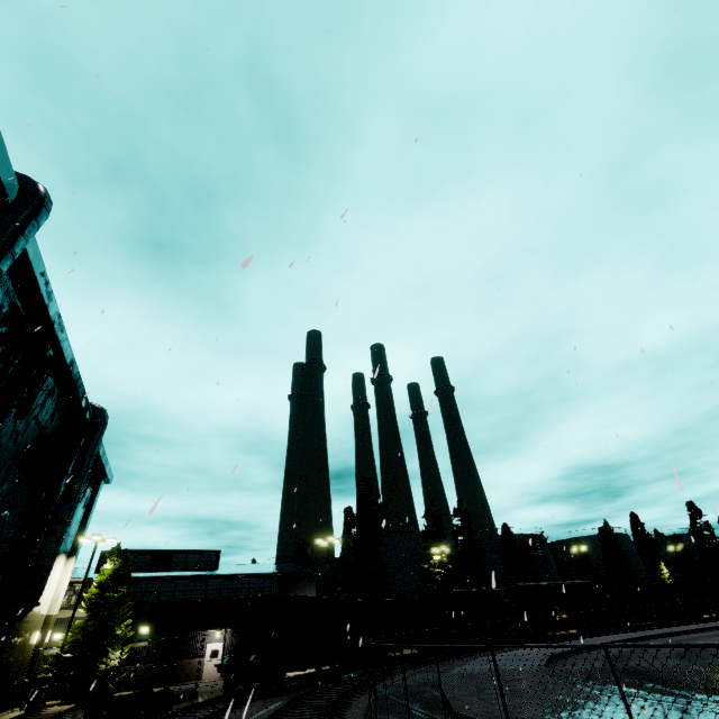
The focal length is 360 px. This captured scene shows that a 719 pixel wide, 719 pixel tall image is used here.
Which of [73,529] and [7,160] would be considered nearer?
[7,160]

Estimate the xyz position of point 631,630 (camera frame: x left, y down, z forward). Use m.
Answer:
(-29.55, 29.43, 39.00)

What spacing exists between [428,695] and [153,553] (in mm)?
31152

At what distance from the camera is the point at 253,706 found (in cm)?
1620

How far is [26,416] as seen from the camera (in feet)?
59.8

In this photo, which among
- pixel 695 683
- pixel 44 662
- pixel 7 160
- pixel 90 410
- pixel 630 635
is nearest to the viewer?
pixel 7 160

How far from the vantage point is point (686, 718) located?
8.81 m

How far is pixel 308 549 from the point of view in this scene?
53344mm

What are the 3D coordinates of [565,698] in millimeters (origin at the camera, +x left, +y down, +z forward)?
(-6877, 11299, 11992)

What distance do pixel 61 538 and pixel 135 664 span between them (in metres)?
16.6

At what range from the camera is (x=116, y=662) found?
2653 centimetres

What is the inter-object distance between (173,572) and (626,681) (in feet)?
121

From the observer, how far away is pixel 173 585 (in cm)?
3284

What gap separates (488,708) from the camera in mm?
11586

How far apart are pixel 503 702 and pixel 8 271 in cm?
2060

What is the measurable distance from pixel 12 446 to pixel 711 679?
106ft

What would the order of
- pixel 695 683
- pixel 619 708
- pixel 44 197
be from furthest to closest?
pixel 695 683
pixel 44 197
pixel 619 708

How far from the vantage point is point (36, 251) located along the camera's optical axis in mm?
14492

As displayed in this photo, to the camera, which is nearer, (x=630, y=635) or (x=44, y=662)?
(x=44, y=662)

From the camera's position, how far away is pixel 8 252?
11242 mm

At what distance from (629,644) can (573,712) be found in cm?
999

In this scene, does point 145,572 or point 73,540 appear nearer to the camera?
point 73,540

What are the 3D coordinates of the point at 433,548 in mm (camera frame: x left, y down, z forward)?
(-9083, 23366, 44375)
